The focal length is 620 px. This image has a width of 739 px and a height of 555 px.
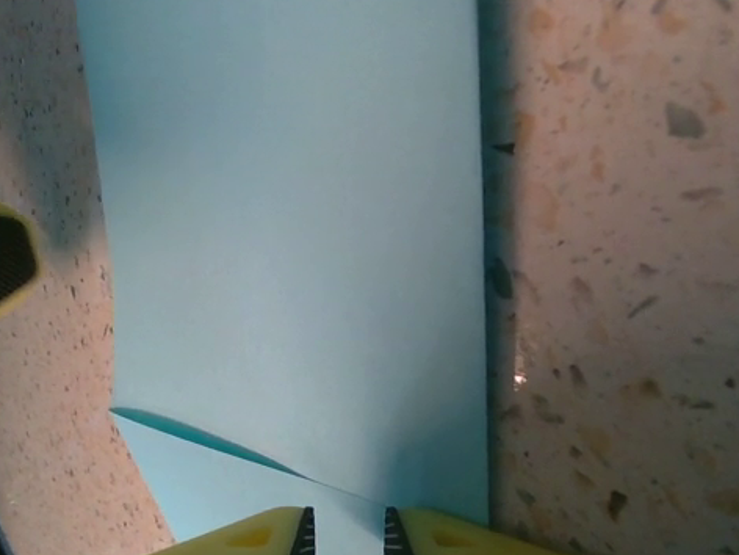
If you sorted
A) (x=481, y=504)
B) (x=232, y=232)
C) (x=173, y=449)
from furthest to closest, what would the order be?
(x=173, y=449), (x=232, y=232), (x=481, y=504)

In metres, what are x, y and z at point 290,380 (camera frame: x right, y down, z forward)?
(-0.014, 0.018, 0.106)

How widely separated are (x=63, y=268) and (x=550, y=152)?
17.0 cm

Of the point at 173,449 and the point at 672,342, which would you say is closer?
the point at 672,342

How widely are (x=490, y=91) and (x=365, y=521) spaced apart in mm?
69

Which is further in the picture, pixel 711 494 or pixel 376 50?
pixel 376 50

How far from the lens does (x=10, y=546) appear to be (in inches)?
12.46

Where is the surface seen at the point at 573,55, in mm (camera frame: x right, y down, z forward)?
(22, -24, 68)

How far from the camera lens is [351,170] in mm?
90

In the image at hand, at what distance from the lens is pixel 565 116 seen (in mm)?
70

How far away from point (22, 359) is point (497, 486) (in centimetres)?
22.5

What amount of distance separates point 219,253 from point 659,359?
79 millimetres

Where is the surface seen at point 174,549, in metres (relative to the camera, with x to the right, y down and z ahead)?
(-0.024, 0.033, 0.072)

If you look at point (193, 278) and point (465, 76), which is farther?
point (193, 278)

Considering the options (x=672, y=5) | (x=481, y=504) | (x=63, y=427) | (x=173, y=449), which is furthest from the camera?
(x=63, y=427)

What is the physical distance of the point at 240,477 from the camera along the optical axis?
0.405 ft

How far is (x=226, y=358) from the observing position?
0.392ft

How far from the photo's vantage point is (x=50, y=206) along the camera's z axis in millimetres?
193

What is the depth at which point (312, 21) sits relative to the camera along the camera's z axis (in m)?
0.09

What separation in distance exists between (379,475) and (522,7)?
68 millimetres

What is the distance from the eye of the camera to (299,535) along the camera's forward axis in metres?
0.08

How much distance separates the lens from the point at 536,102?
2.84 inches
